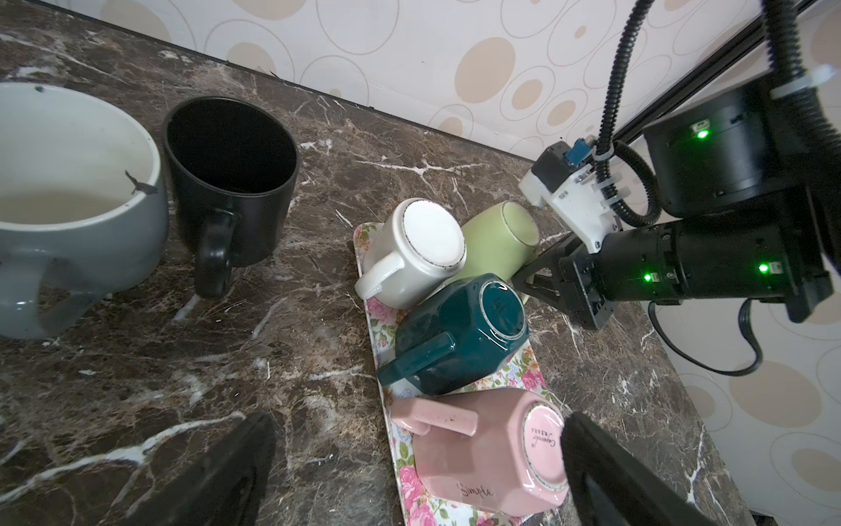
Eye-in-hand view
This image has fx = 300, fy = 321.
With y measured upward from the image's bottom edge, which of the teal mug @ x=459, y=332 or the pink mug @ x=492, y=450 comes first when sorting by y ascending? Answer in JSON. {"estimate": "the pink mug"}
Would packing the green mug @ x=498, y=237 away shrink the tally of items left of the gripper in the camera's view? Answer in JSON. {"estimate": "no"}
With fake shallow focus locked on the nearest part of the scene, which of the green mug @ x=498, y=237 or the pink mug @ x=492, y=450 would look crisper? Answer in JSON. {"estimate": "the pink mug"}
With y measured upward from the image's bottom edge, which of the white mug @ x=418, y=252 or the teal mug @ x=459, y=332 comes first when sorting by y descending? Answer in JSON. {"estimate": "the white mug"}
